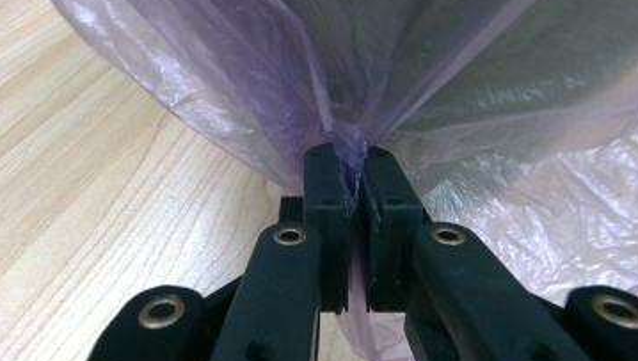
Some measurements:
For pixel 331,233 and pixel 182,264, which is farther from the camera? Answer: Pixel 182,264
For pixel 605,189 and pixel 121,137, which is farther from the camera? Answer: Pixel 121,137
How far would I have to move to get from pixel 121,137 to pixel 580,207 in a straight line? Answer: 216mm
the depth at pixel 580,207? Answer: 164mm
